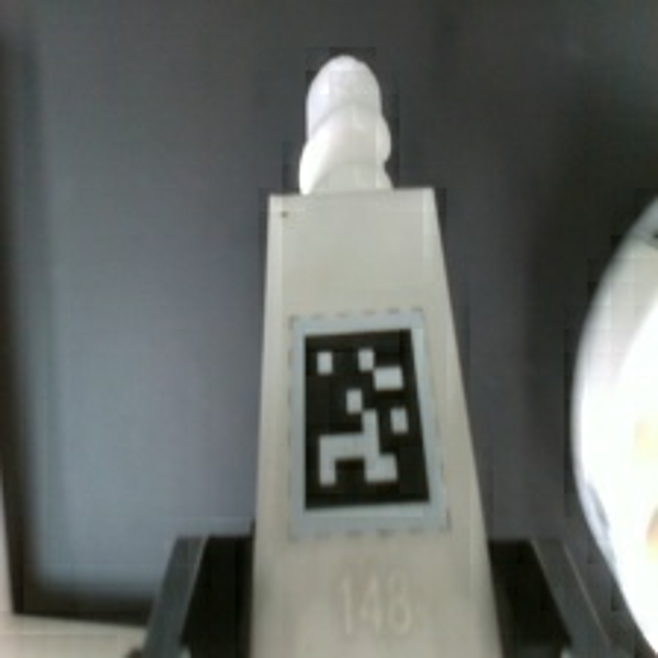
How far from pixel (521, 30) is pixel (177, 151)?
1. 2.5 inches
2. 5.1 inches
2
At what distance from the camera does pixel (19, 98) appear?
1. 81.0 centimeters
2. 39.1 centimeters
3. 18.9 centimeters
3
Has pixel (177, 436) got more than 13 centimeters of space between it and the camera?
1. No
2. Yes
2
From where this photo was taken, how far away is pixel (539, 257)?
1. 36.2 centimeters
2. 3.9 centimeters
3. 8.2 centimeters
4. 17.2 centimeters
4
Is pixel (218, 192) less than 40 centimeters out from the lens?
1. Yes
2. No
1
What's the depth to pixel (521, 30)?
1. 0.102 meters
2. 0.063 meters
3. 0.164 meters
3
